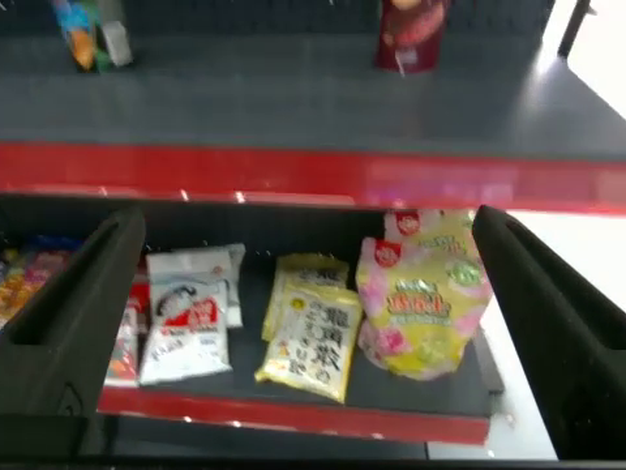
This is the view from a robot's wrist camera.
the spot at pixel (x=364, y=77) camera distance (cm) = 43.6
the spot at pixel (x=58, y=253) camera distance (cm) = 76.9
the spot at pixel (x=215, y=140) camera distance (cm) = 32.8
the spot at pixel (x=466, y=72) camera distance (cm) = 44.7
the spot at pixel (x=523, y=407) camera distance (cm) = 123.6
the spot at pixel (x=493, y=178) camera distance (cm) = 32.4
